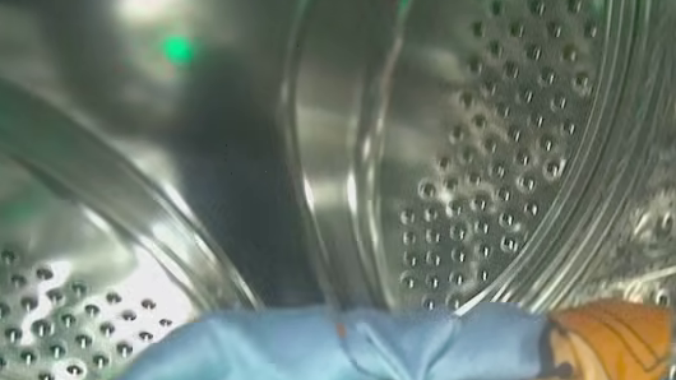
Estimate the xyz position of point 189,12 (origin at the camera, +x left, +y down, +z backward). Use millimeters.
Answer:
(66, -79, -321)

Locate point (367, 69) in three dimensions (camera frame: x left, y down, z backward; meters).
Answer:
(-0.017, -0.060, -0.341)

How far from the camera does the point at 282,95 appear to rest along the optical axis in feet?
1.099

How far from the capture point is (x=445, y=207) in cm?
35.7

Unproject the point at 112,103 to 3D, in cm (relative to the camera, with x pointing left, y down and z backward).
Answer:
(10.5, -3.8, -33.1)

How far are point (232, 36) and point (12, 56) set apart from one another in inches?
3.90

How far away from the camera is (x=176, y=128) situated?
1.099 ft

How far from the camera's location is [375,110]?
34.7cm

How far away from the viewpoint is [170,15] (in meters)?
0.320

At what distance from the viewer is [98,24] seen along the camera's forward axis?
31.9cm

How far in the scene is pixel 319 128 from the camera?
1.127ft

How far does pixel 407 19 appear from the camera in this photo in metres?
0.334

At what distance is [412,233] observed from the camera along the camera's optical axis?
0.360 metres
